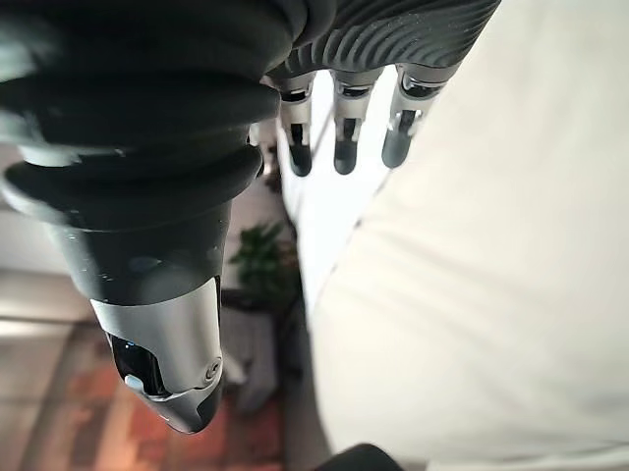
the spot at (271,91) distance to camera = 0.064 m
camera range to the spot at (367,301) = 0.551 m
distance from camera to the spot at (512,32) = 0.353 m
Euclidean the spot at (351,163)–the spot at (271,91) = 0.121 m
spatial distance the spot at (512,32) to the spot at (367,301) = 0.407 m
